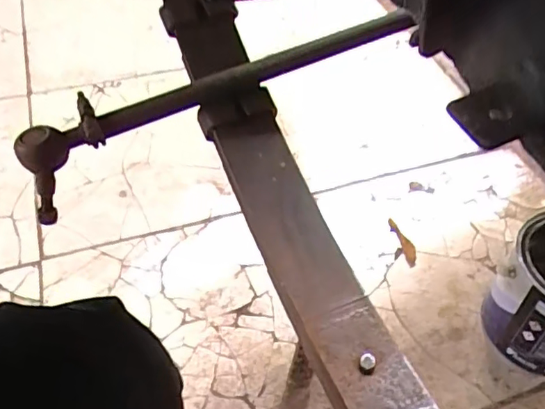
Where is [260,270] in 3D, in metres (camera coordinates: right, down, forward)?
(-0.017, 0.094, 0.776)

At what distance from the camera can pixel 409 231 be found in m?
0.86

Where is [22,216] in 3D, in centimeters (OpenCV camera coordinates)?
(-37.2, 1.8, 84.4)

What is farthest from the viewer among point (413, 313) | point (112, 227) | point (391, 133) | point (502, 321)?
point (391, 133)

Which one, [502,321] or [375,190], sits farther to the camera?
[375,190]

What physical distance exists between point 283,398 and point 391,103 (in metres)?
0.45

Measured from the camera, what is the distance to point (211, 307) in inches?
29.46

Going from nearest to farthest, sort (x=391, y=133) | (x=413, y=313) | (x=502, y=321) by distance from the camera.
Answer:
(x=502, y=321) → (x=413, y=313) → (x=391, y=133)

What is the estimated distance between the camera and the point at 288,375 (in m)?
0.66

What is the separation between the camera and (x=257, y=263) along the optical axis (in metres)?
0.79

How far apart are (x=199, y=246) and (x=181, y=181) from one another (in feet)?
0.47

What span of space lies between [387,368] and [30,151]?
35.1 centimetres

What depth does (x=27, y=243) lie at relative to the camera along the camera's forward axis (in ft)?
2.68

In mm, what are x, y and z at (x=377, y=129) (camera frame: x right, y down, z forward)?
(172, -123, 894)

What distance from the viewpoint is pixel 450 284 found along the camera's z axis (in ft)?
2.49

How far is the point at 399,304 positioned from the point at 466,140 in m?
0.36

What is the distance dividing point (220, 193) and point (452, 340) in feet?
1.37

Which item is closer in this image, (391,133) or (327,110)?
(327,110)

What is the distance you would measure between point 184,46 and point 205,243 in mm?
338

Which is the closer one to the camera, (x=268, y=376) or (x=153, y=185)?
(x=268, y=376)

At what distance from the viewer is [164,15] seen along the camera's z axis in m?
0.56

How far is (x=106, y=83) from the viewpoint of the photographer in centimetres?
103.3

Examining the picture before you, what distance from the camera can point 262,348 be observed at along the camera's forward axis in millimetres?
711
